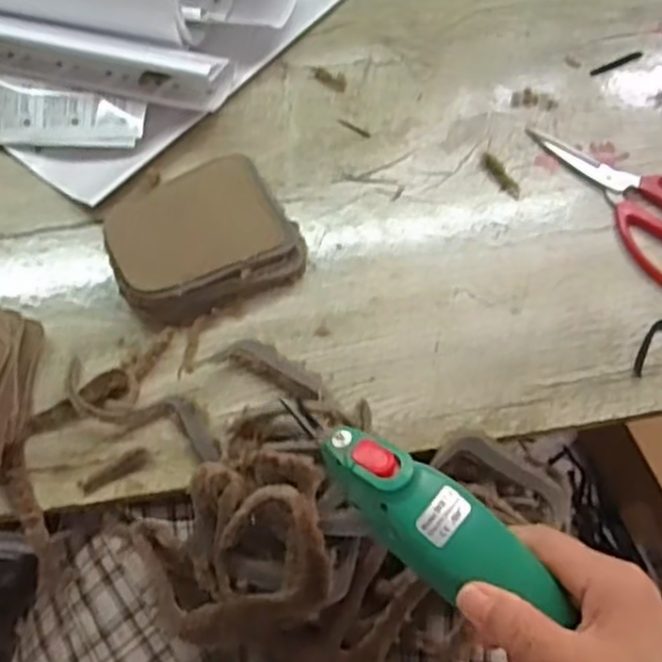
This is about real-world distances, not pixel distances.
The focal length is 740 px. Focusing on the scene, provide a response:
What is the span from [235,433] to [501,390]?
0.185 m

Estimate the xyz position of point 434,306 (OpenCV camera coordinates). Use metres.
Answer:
(0.076, -0.019, 0.546)

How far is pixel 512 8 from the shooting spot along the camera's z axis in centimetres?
67.8

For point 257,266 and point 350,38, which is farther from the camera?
point 350,38

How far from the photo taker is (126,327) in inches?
21.22

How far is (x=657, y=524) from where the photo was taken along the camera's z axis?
95.0 cm

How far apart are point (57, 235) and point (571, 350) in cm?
39.5

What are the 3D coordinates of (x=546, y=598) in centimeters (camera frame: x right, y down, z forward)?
(9.8, 12.1, 34.9)

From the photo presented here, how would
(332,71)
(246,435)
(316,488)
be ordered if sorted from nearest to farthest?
1. (316,488)
2. (246,435)
3. (332,71)

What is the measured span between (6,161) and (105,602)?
0.357 meters

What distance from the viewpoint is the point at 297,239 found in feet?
1.797

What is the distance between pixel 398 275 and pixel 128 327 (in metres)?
0.202

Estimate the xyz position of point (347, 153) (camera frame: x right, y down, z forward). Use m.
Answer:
(0.014, -0.147, 0.607)

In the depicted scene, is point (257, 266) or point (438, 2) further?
point (438, 2)

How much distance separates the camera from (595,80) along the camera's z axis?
0.642 m

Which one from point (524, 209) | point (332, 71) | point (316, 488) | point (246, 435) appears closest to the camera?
point (316, 488)

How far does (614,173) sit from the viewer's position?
59.3 cm

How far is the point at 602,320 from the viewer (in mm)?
542

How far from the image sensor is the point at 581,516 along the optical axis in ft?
3.405

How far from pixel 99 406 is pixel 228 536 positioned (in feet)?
0.429

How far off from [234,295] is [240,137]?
0.158 m

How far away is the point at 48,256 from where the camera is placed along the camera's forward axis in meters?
0.563

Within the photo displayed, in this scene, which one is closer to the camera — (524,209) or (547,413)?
(547,413)
